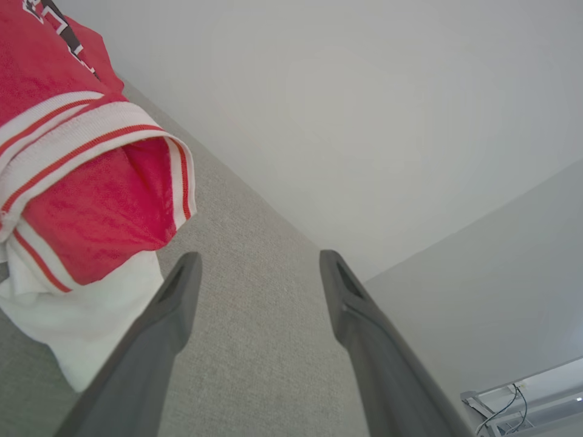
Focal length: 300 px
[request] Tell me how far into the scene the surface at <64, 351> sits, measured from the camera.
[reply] Estimated at 14.3 cm.
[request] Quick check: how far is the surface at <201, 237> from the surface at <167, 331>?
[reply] Around 19.8 cm, point to point.
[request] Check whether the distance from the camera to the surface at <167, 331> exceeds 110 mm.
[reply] no
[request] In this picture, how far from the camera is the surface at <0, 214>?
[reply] Maybe 12.3 cm.
